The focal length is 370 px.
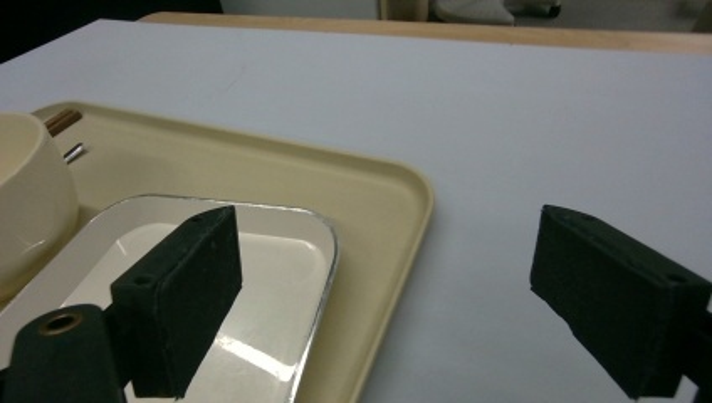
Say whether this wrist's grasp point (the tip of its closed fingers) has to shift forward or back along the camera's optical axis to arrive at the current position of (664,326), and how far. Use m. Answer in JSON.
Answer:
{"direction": "back", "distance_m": 0.050}

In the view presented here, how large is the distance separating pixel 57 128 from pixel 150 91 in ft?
0.283

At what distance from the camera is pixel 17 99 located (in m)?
0.389

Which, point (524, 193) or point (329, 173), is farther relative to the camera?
point (329, 173)

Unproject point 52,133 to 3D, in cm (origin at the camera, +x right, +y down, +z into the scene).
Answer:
(-26.6, -5.9, 31.8)

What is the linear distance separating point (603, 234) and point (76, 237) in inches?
9.87

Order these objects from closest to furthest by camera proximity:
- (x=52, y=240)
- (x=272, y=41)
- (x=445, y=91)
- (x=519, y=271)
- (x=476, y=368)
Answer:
(x=476, y=368) < (x=519, y=271) < (x=52, y=240) < (x=445, y=91) < (x=272, y=41)

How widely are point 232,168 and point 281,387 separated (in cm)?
15.6

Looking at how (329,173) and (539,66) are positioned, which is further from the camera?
(539,66)

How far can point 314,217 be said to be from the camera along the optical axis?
196 millimetres

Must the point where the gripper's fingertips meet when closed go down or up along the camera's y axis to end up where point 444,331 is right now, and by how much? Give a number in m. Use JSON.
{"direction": "down", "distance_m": 0.051}

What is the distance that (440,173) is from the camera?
0.759ft

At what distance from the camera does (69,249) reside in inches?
8.03

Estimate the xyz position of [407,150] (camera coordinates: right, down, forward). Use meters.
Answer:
(0.036, -0.035, 0.251)

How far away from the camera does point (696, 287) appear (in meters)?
0.060

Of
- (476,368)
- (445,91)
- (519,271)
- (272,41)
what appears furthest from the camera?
(272,41)

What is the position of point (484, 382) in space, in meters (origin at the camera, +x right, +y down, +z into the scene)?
(0.051, 0.071, 0.143)

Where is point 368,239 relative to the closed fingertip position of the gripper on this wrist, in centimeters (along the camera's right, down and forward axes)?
(-0.2, 1.4, 8.6)

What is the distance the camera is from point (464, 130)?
26.0 centimetres

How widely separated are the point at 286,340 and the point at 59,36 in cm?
127.5

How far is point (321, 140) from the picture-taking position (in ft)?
0.891

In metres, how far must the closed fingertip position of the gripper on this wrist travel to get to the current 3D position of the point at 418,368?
0.075

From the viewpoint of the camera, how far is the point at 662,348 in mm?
64

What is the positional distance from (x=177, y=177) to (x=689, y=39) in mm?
478

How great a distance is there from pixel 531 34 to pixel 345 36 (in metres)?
0.205

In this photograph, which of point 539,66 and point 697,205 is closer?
point 697,205

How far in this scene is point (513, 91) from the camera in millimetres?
288
